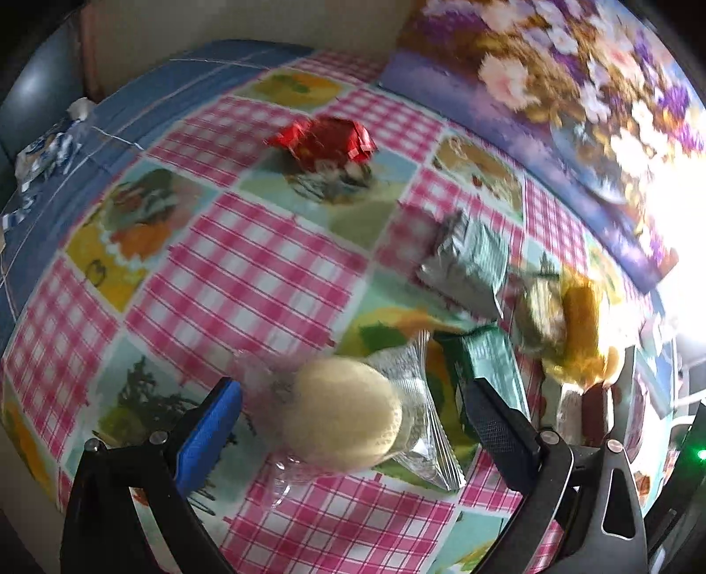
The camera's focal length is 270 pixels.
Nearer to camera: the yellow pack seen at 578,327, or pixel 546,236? yellow pack seen at 578,327
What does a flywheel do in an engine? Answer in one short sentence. It stores spinning energy to keep the engine turning smoothly.
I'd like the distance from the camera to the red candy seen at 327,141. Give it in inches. 6.6
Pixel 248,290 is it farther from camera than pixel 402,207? No
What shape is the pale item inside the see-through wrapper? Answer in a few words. Round, like a disc
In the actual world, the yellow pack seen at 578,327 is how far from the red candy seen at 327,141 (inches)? 9.6
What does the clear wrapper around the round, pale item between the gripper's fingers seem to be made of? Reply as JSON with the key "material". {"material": "plastic"}
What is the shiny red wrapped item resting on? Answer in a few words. The patterned tablecloth
